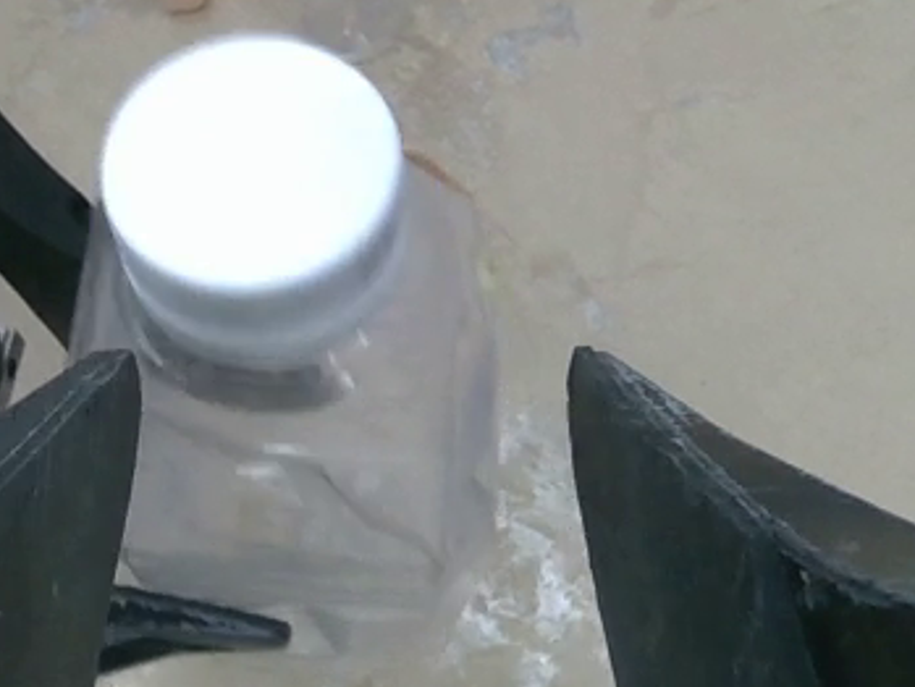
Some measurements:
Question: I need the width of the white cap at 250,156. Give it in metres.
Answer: 0.036

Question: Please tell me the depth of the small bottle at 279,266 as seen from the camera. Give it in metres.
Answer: 0.125

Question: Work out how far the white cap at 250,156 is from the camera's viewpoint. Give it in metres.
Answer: 0.131

